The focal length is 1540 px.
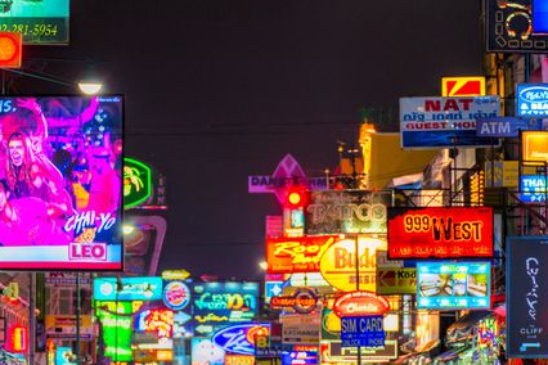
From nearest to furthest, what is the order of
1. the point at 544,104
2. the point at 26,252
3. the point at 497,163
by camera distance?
1. the point at 26,252
2. the point at 544,104
3. the point at 497,163

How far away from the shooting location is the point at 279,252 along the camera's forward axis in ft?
181

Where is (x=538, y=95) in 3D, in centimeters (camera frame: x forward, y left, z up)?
(3922, -673, 221)

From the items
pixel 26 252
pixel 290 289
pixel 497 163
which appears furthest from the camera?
pixel 290 289

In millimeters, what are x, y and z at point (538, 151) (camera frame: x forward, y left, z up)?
(43124, -7407, 882)

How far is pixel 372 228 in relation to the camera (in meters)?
59.1

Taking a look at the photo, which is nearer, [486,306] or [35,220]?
[35,220]

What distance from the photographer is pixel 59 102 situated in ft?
99.4

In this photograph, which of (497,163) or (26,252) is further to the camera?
(497,163)

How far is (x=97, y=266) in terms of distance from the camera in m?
29.9

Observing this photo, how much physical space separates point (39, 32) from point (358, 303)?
13.6 metres

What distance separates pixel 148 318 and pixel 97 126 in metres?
49.8

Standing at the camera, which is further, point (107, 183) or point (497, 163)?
point (497, 163)

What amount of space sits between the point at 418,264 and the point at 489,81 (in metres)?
18.4

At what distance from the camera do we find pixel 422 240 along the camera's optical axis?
4150 centimetres

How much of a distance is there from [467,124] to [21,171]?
56.0ft

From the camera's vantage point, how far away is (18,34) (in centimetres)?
3169

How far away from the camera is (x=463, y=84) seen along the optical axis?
2374 inches

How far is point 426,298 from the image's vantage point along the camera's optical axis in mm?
42364

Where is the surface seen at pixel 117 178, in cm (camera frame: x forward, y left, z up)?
(3045, 310, 9)

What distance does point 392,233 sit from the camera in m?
41.3

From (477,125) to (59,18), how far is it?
14.1 meters

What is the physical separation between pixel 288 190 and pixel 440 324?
1016cm
